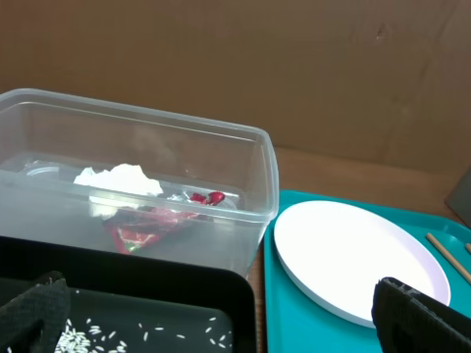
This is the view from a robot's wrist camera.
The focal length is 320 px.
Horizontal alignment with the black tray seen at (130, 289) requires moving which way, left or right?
Left
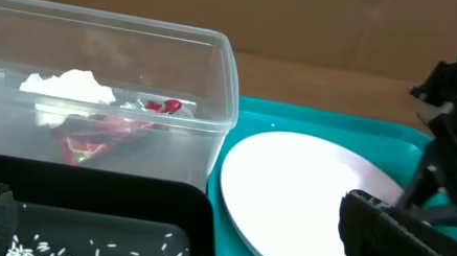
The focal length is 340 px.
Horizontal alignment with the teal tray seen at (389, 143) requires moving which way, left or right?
Right
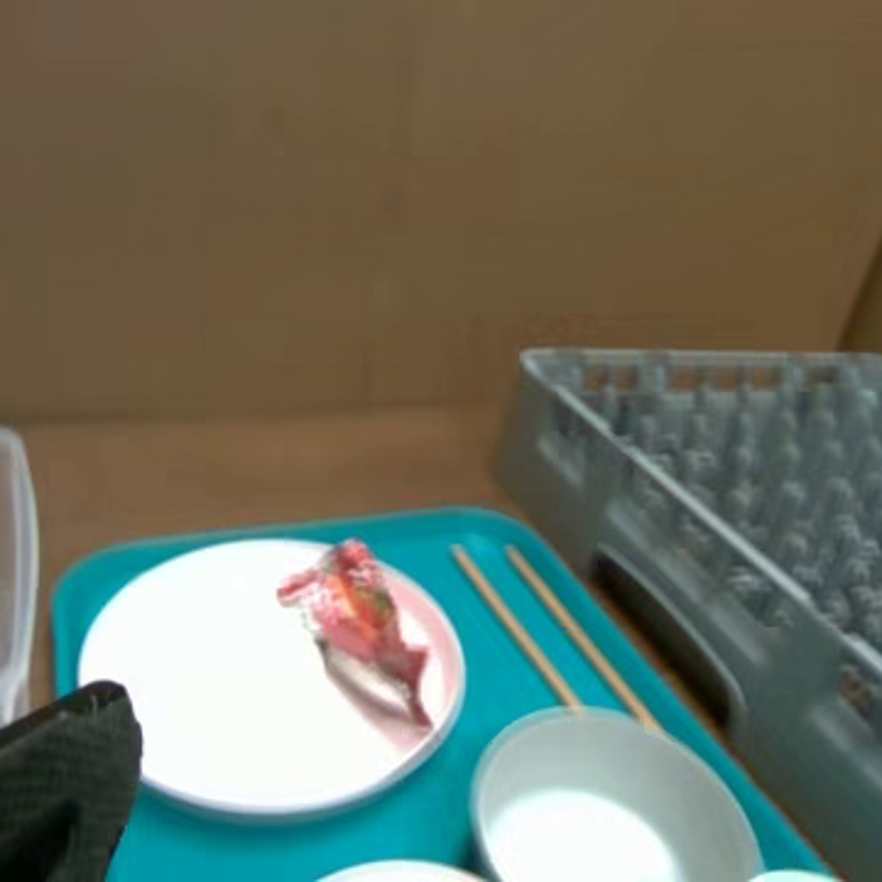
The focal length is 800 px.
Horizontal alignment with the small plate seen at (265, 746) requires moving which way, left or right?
Left
